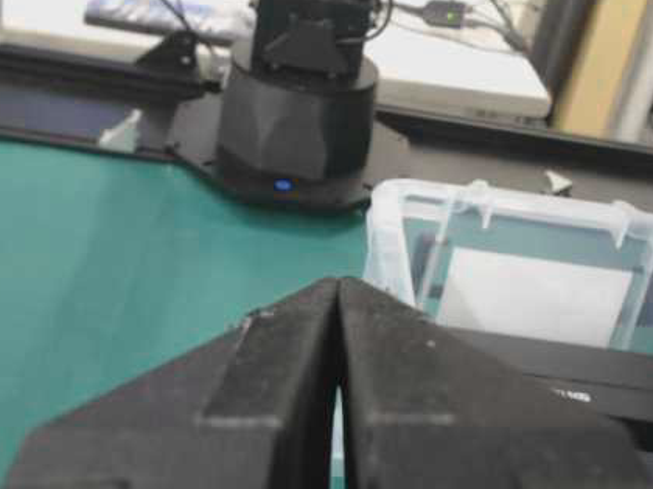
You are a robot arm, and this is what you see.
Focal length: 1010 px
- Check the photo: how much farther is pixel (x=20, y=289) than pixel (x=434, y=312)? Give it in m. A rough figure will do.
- Roughly 0.11 m farther from the camera.
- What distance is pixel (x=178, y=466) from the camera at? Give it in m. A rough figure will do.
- It's about 0.08 m away.
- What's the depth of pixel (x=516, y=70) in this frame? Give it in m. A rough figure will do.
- I'd say 1.22 m.
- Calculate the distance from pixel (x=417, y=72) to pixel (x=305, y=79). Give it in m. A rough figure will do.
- Just about 0.41 m.
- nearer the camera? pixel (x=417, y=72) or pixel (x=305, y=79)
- Closer: pixel (x=305, y=79)
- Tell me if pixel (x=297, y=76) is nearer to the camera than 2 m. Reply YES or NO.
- YES
